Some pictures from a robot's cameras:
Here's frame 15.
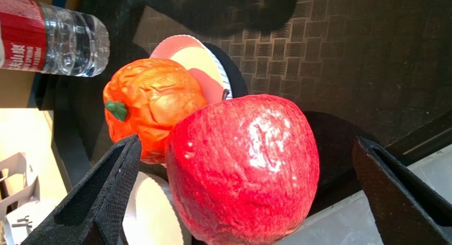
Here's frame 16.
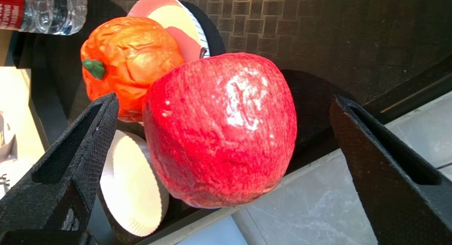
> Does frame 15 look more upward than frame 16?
yes
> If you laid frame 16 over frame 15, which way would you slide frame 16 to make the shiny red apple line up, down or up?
down
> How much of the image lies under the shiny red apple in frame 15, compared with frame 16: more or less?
less
